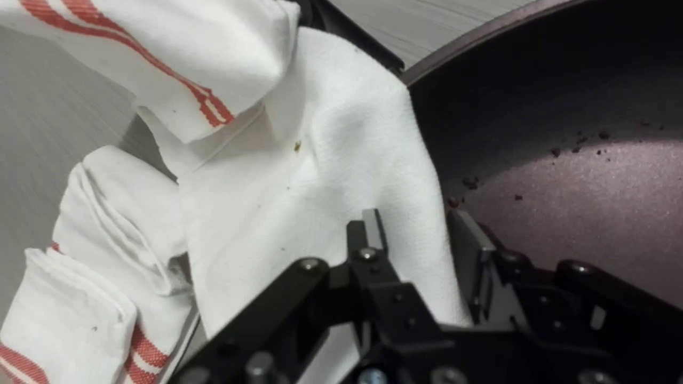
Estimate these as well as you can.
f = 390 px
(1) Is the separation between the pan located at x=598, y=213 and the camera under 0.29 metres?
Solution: Yes.
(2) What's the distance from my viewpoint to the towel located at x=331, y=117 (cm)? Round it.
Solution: I'd say 15 centimetres.
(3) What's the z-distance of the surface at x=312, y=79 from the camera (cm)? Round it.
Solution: The depth is 16 centimetres.
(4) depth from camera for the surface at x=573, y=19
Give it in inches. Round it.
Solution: It's roughly 5 inches from the lens.
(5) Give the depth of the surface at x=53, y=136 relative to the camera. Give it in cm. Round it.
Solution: 37 centimetres, roughly.
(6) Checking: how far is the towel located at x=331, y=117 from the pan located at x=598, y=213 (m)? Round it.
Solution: The distance is about 0.12 metres.
